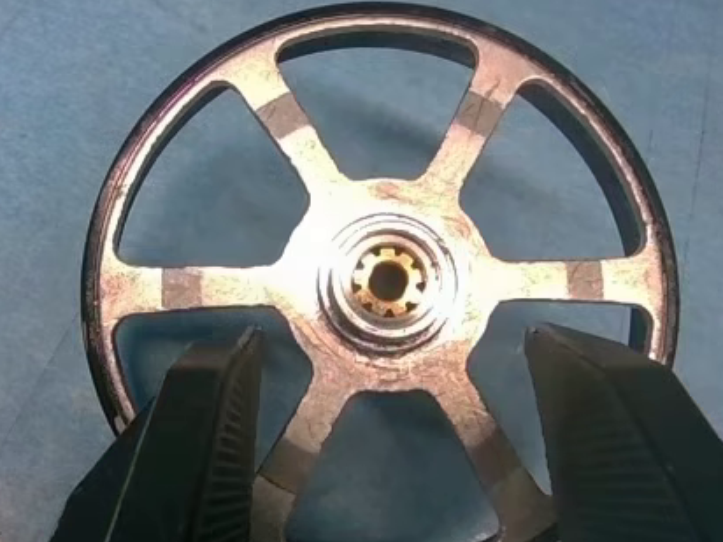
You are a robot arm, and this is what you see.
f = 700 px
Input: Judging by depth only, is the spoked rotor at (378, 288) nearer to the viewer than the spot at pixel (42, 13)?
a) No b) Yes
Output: b) Yes
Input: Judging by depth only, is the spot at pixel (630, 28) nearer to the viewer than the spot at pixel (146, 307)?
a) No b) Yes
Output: a) No
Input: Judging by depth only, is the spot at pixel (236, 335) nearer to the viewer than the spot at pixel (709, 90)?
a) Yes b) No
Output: a) Yes
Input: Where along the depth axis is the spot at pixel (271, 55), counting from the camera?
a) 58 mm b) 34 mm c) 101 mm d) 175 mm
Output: c) 101 mm
